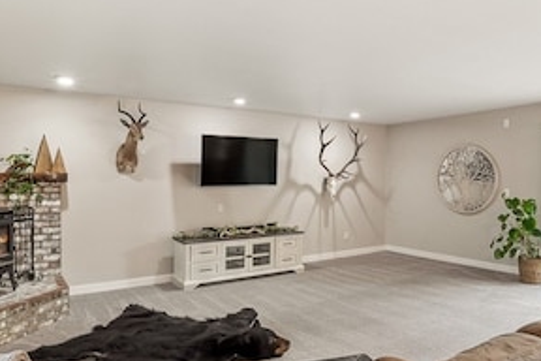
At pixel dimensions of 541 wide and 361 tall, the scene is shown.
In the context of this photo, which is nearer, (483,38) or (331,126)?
(483,38)

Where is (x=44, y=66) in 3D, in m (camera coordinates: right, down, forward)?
(-1.96, -1.00, 3.99)

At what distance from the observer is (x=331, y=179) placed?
6.90 meters

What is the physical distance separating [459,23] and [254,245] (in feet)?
12.6

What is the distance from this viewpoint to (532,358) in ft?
6.53

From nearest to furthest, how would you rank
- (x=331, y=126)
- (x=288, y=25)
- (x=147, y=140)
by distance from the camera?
(x=288, y=25)
(x=147, y=140)
(x=331, y=126)

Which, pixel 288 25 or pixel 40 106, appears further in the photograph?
pixel 40 106

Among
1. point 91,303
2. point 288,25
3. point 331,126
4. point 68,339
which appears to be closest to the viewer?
point 288,25

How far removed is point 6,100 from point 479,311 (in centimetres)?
528

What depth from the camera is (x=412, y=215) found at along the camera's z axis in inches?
283

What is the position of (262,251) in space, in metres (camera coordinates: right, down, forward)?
(-0.08, 0.93, 5.87)

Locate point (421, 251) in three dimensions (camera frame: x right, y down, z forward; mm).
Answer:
(2506, 1148, 7048)

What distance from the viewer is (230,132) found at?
6.13 m

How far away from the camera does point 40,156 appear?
4821 millimetres

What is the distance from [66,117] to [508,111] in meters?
5.60

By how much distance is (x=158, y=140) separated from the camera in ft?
18.4

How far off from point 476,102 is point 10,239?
5.35 meters

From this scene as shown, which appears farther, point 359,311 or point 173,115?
point 173,115

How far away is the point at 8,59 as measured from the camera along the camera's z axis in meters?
3.77

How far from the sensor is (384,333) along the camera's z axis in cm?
362

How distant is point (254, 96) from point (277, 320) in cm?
260

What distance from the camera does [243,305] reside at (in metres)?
4.55

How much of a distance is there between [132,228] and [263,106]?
2.29 meters
